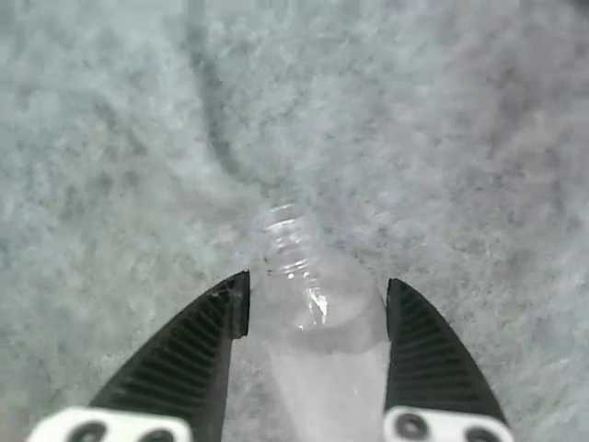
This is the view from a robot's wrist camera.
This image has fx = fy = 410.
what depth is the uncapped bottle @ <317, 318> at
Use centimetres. approx. 13.7 cm
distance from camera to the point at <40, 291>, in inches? approx. 5.4 in
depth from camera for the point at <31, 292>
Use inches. approx. 5.4 in
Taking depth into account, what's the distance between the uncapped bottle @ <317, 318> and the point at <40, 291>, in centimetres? approx. 9.3 cm
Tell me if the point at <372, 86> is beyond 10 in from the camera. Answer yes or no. no
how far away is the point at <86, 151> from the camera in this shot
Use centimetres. approx. 12.2 cm
